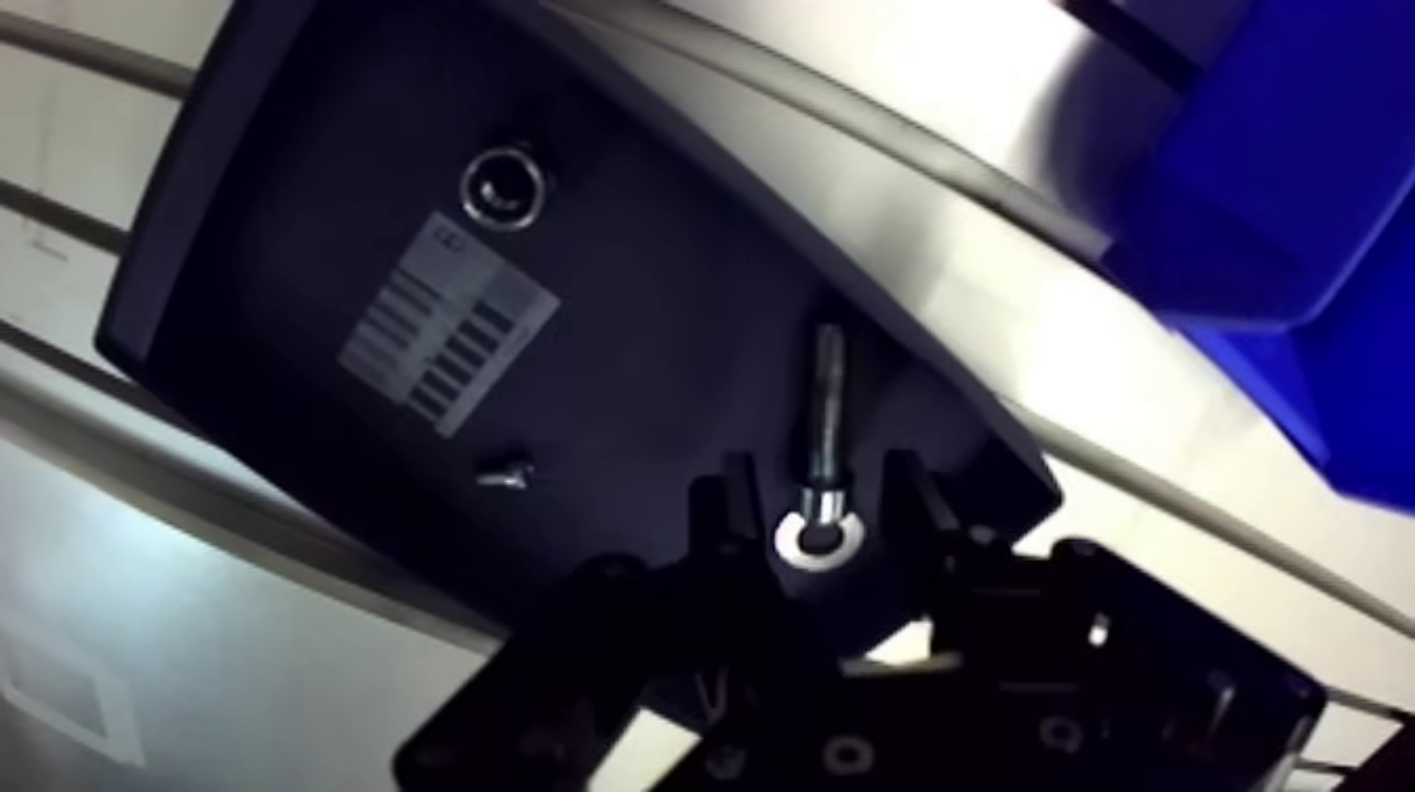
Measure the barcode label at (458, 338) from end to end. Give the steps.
Physical size ≈ 3.6 cm
Endpoints: (384, 284), (505, 372)
Size in the image = √((505 - 384)² + (372 - 284)²) = 150 px
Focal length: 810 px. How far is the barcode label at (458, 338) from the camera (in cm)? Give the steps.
Distance = focal length × physical size / size in the image = 810 × 3.6 / 150 = 19.4 cm
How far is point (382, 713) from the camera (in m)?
0.257
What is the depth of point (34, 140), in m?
0.163
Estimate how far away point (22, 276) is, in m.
0.185
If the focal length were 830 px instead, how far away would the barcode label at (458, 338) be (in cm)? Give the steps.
Distance = focal length × physical size / size in the image = 830 × 3.6 / 150 = 19.9 cm
